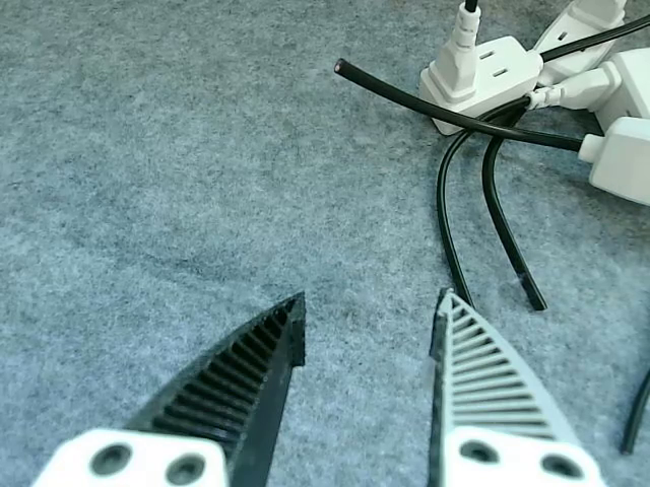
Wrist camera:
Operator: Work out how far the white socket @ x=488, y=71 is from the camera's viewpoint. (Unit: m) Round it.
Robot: 0.21 meters
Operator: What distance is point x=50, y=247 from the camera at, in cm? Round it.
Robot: 20 centimeters
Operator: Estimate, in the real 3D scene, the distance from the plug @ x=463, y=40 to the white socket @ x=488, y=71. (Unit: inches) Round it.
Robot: 1 inch
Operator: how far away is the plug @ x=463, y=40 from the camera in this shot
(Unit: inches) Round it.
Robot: 7 inches
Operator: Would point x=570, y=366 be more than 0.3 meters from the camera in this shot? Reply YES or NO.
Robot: NO
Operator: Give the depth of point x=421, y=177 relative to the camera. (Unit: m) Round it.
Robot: 0.22 meters
